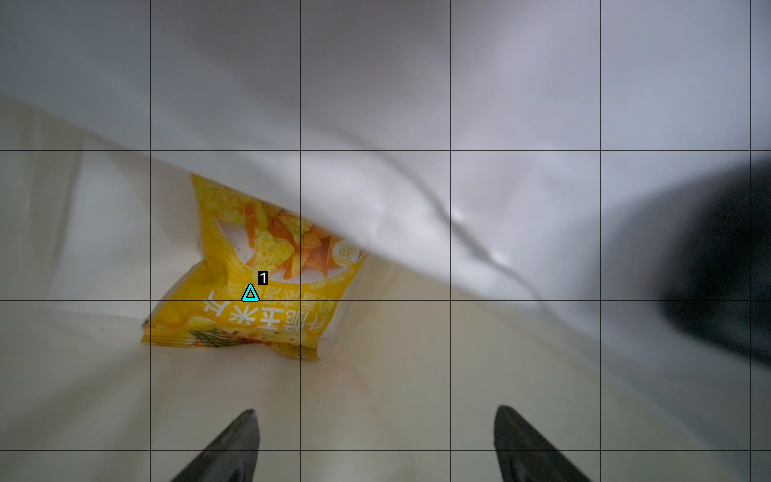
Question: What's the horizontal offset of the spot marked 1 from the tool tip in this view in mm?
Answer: 111 mm left

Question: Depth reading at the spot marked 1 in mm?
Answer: approximately 245 mm

